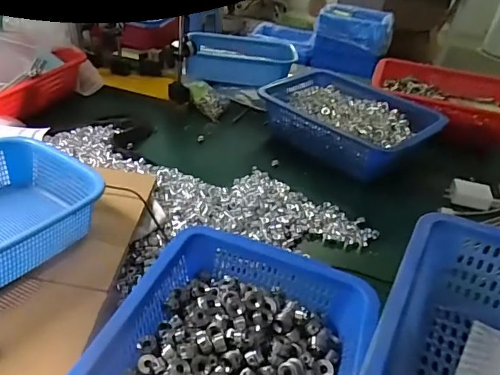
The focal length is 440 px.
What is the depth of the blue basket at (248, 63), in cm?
111.7
